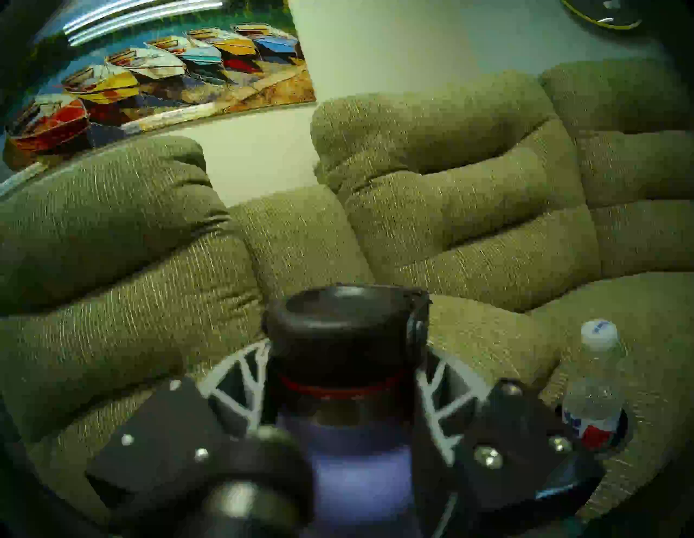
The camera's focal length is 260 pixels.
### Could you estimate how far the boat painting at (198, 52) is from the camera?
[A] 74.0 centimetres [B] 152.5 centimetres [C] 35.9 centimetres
A

